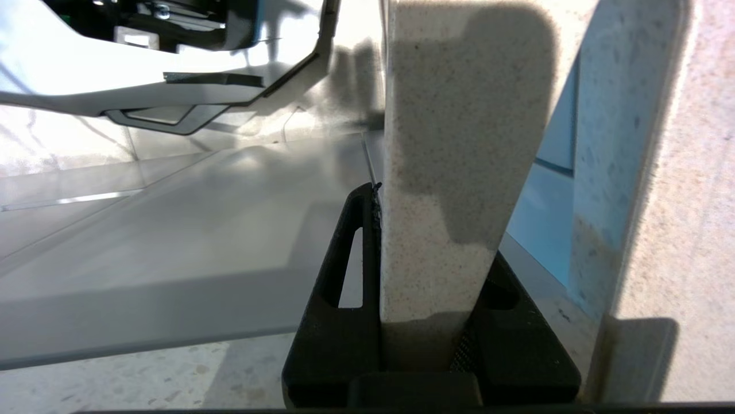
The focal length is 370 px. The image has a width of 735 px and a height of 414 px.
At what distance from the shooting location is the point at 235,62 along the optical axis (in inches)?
22.94

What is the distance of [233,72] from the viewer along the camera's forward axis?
0.59 meters

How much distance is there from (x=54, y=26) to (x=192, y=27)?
199 mm

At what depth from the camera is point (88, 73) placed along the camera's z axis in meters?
0.60

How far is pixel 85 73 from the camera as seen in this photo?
1.964ft

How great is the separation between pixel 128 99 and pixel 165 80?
8.6 centimetres

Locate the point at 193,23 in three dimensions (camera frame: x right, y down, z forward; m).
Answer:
(-0.300, -0.318, 0.631)

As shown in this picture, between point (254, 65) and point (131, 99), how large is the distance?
0.23 m

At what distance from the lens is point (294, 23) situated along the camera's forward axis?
565mm

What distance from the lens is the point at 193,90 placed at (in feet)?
1.96

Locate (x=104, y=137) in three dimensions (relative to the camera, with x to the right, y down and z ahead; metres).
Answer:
(-0.600, -0.164, 0.837)

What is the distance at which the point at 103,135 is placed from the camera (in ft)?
2.74

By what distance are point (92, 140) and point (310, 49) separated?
61.5 centimetres

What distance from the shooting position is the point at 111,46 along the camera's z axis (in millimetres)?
584

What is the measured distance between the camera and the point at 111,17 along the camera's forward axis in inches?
23.98

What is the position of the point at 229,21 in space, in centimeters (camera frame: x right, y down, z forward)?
(-21.2, -28.8, 56.5)

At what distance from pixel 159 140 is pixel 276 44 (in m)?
0.43
